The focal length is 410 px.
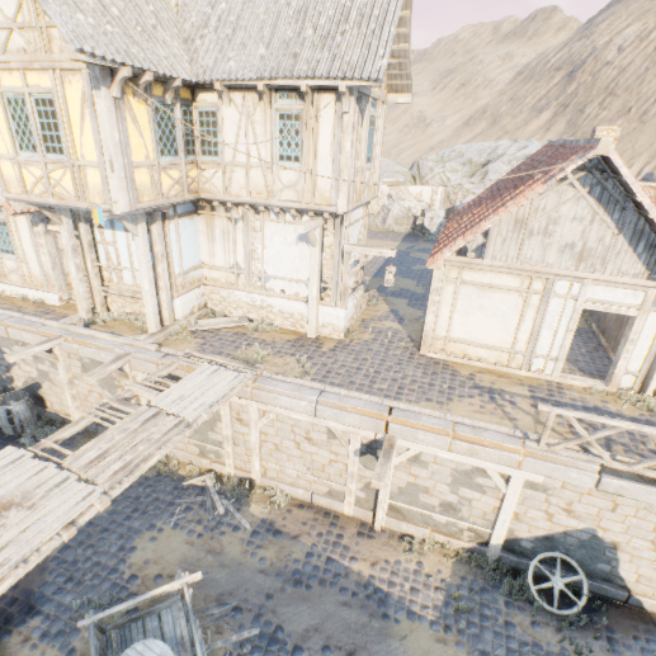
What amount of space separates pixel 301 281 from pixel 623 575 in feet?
35.5

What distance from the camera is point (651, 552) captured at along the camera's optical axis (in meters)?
8.54

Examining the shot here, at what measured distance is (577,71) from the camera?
195ft

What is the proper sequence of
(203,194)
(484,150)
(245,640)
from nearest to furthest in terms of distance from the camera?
(245,640) < (203,194) < (484,150)

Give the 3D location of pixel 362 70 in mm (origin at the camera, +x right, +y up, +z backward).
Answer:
(777, 5903, -9331)

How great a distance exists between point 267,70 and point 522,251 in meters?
7.72

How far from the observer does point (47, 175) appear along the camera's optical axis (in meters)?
9.83

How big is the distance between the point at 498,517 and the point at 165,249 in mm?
11396

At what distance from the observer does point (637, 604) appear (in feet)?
29.6

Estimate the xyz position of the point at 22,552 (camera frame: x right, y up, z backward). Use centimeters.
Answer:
(-439, -322, -576)

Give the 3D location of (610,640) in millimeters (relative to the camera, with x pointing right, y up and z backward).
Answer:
(5857, -6463, -8457)

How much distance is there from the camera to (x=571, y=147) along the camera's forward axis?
1031 cm

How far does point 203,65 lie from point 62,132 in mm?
3942

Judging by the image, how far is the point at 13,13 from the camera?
8.43 metres

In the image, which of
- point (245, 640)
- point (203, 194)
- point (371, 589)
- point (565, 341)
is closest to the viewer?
point (245, 640)

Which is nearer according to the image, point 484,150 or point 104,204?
point 104,204

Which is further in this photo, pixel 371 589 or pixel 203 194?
pixel 203 194

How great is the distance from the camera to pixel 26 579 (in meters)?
8.89

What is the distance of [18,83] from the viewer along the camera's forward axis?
910 cm

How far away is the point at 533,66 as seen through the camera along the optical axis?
260 ft

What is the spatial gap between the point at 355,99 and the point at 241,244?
545cm

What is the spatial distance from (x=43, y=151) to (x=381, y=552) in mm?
12637

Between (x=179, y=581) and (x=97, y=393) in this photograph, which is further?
(x=97, y=393)
